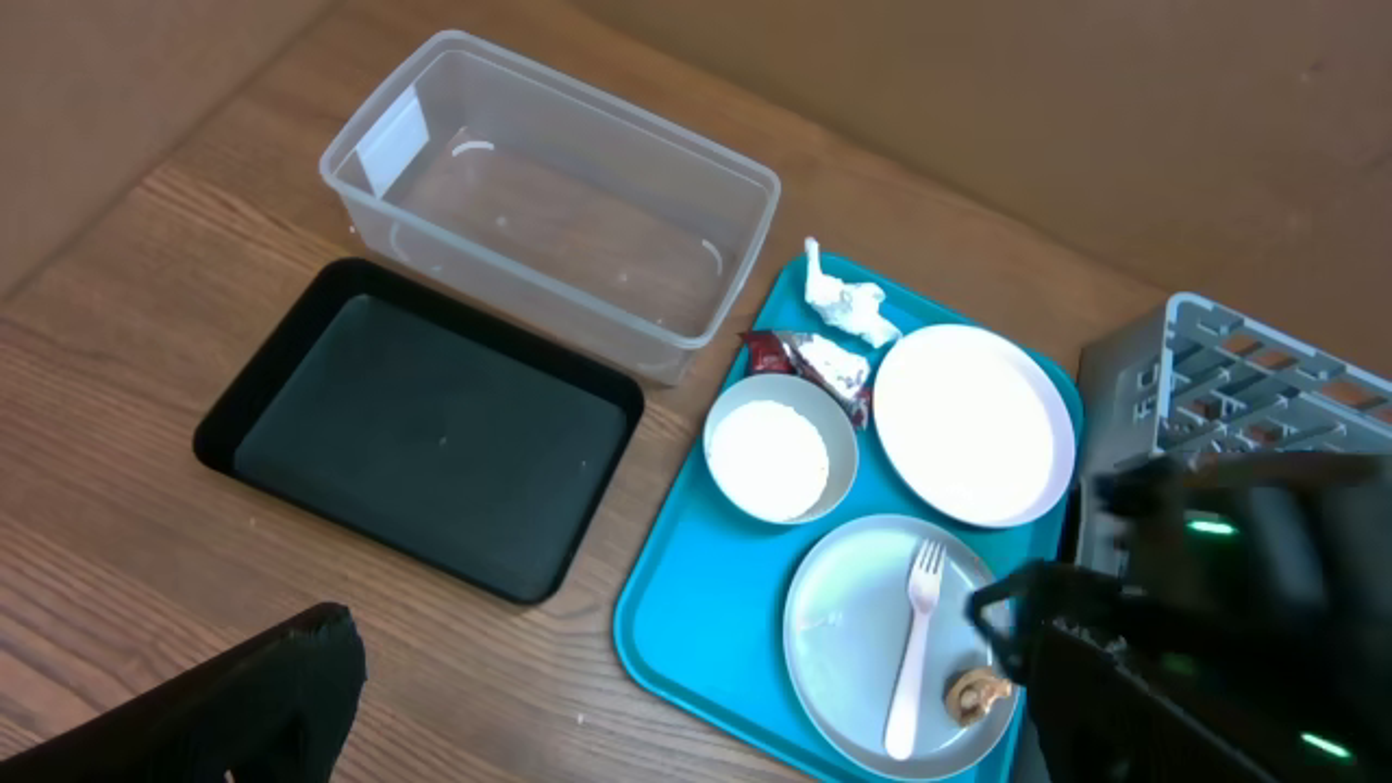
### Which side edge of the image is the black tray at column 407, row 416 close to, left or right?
left

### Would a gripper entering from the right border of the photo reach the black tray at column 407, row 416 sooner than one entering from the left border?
no

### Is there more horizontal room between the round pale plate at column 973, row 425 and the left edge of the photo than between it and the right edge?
yes

